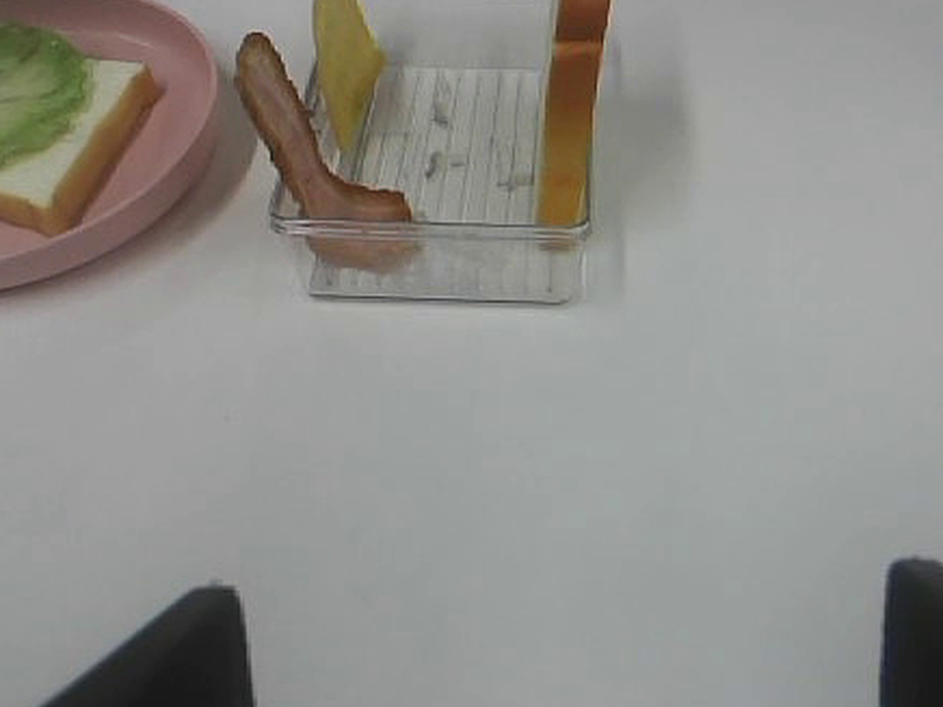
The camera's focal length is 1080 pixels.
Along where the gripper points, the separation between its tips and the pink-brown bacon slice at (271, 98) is 35.0 centimeters.
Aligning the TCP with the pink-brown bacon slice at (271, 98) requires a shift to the left.
